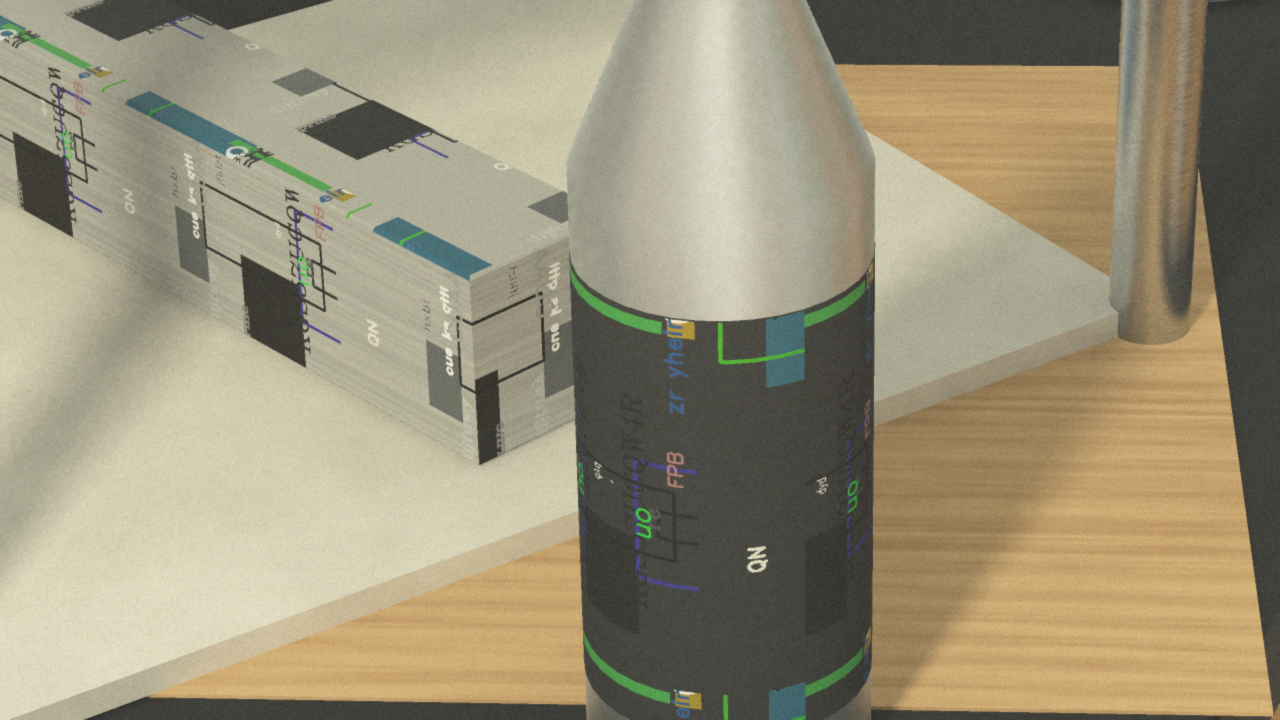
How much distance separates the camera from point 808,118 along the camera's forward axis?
645 millimetres

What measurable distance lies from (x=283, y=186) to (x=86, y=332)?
66 millimetres

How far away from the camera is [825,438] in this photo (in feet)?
2.194

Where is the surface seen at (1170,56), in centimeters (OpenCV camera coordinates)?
(11.1, -6.3, 81.0)

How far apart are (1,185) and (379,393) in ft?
0.453

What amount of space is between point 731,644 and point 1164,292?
7.65 inches

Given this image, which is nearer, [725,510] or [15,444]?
[725,510]

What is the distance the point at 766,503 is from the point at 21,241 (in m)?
0.276

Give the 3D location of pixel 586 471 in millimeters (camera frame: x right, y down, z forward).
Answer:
(-9, 20, 684)

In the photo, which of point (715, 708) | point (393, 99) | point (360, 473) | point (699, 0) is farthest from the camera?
point (393, 99)

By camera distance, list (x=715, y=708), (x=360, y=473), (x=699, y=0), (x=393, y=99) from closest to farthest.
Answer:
1. (x=699, y=0)
2. (x=715, y=708)
3. (x=360, y=473)
4. (x=393, y=99)

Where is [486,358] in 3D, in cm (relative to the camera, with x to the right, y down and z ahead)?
(-3.1, 0.0, 78.3)

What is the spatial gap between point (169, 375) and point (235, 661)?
104mm

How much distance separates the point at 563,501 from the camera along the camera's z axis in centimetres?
78.2

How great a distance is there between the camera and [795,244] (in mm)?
646

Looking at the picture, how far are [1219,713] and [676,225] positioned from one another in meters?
0.157

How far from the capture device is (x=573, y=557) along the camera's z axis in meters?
0.774

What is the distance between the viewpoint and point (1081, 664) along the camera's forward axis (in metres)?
0.737

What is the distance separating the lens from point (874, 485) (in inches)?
31.33

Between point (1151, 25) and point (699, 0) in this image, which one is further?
point (1151, 25)

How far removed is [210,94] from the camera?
2.782 ft

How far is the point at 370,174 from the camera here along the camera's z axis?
2.666ft
